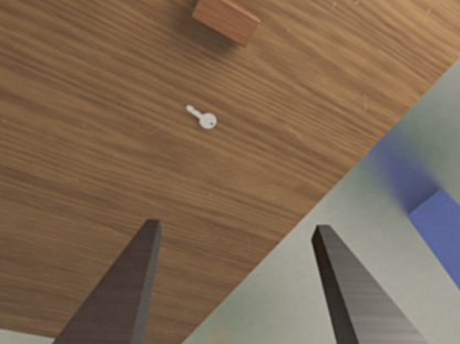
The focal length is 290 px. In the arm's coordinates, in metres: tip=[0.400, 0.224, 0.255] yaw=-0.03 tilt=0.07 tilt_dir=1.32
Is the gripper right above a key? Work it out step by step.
Key: pixel (203, 117)
Spot straight below the gripper: (224, 47)
Offset right in the image ≈ -0.023 m
Offset up in the image ≈ -0.089 m
Image right, in the arm's axes = (cos(yaw), sin(yaw)) = (cos(-0.03), sin(-0.03)) = (1.000, -0.030)
Image up, in the arm's axes = (-sin(yaw), cos(yaw)) = (0.030, 1.000)
Move = offset right · image right + offset up · image up = -0.023 · (1.000, -0.030) + (-0.089) · (0.030, 1.000) = (-0.026, -0.088) m
Goal = tip + move = (0.400, 0.224) + (-0.026, -0.088) = (0.374, 0.136) m
Length of the move = √((-0.026)² + (-0.088)²) = 0.092 m
Lined up (within 0.02 m)? 0.092 ≥ 0.02, so no
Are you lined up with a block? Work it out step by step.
Block: pixel (225, 17)
Spot straight below the gripper: (224, 47)
Offset right in the image ≈ -0.001 m
Offset up in the image ≈ 0.035 m
Image right, in the arm's axes = (cos(yaw), sin(yaw)) = (cos(-0.03), sin(-0.03)) = (1.000, -0.030)
Image up, in the arm's axes = (-sin(yaw), cos(yaw)) = (0.030, 1.000)
Move = offset right · image right + offset up · image up = -0.001 · (1.000, -0.030) + 0.035 · (0.030, 1.000) = (0.000, 0.035) m
Goal = tip + move = (0.400, 0.224) + (0.000, 0.035) = (0.400, 0.259) m
Length of the move = √(0.000² + 0.035²) = 0.035 m
Lined up (within 0.02 m)? 0.035 ≥ 0.02, so no
